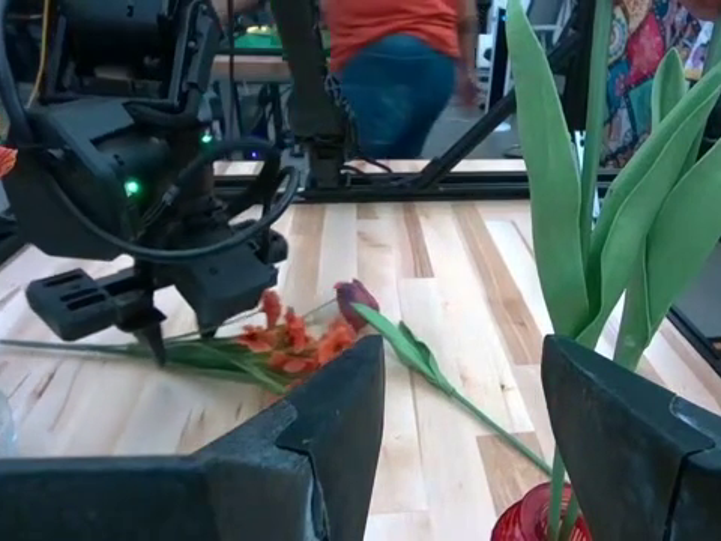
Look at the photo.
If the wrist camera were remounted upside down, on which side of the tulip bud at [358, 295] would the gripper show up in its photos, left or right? left
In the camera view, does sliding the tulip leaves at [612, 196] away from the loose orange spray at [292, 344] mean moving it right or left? right
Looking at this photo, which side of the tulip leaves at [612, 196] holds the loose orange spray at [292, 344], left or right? left
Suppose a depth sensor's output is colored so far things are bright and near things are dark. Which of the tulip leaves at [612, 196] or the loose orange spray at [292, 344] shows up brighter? the loose orange spray
